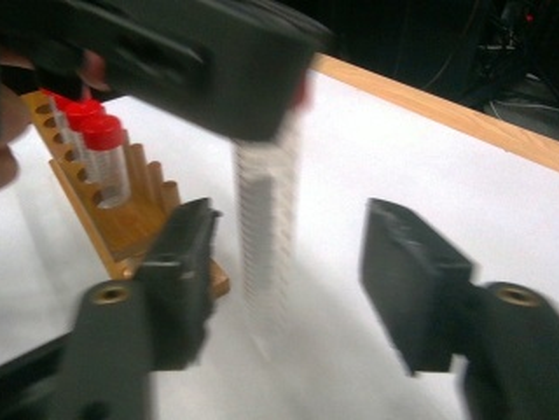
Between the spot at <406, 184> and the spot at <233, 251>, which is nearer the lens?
spot at <233, 251>

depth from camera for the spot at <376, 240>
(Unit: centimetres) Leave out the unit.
9.9

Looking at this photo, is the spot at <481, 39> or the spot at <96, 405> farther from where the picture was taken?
spot at <481, 39>

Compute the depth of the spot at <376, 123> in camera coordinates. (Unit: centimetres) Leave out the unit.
45.1

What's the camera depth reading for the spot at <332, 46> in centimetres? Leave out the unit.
158.8

